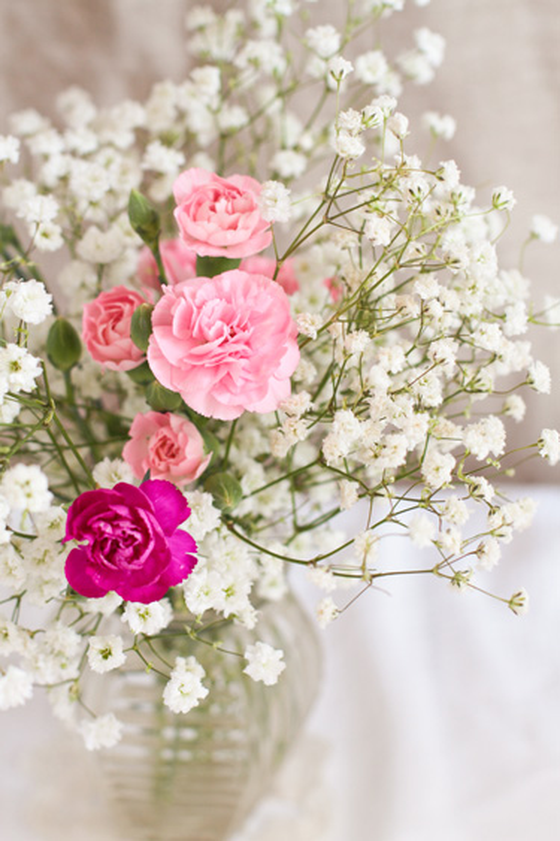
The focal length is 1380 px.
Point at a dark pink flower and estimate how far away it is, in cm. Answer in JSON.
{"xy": [129, 541], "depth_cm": 39.5}
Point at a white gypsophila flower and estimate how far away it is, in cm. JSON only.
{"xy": [185, 686], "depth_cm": 43.4}
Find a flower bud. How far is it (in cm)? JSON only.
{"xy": [144, 218], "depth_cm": 44.9}
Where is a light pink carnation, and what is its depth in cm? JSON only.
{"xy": [224, 344], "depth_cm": 40.2}
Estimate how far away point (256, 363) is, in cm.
40.4
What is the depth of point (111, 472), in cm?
44.9
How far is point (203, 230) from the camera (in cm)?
41.6
